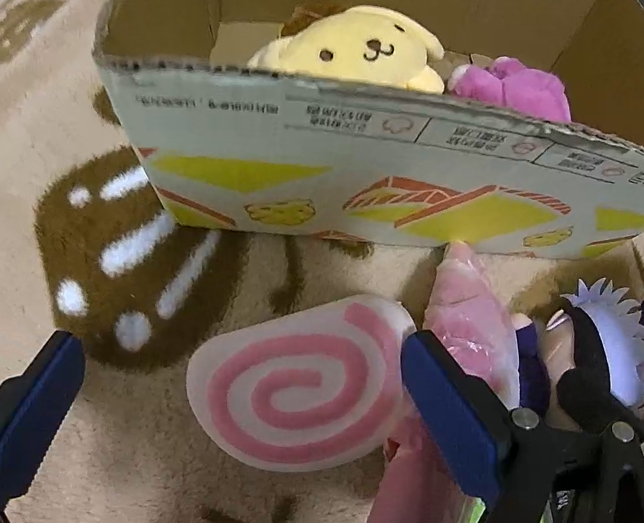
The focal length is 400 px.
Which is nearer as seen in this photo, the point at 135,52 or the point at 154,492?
the point at 135,52

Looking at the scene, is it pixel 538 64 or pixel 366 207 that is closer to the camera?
pixel 366 207

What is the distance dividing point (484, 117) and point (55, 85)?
0.787 feet

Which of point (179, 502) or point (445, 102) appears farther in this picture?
point (179, 502)

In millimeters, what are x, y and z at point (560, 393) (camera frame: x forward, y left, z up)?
(134, -98, -54)

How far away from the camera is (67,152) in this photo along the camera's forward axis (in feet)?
0.584

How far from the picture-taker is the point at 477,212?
0.482ft

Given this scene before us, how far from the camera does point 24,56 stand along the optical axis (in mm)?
194

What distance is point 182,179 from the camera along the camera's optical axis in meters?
0.129

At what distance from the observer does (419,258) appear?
194mm

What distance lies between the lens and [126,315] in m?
0.166

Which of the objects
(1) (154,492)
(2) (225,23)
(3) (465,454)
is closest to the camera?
(3) (465,454)

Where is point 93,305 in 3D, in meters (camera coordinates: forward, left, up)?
(0.161, 0.103, -0.022)

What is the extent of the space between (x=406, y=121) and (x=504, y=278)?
13.7 centimetres

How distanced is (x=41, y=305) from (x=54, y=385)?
0.104m

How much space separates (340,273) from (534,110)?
132mm

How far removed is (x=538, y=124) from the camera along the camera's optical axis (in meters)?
0.088

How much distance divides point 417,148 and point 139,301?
0.136 m

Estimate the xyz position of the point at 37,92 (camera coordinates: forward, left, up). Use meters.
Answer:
(0.187, 0.175, 0.105)

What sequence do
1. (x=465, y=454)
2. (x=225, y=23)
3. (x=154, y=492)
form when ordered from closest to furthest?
(x=465, y=454), (x=154, y=492), (x=225, y=23)

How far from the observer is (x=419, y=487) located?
0.299 ft

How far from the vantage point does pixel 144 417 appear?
0.154 metres

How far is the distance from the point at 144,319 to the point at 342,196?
104 millimetres
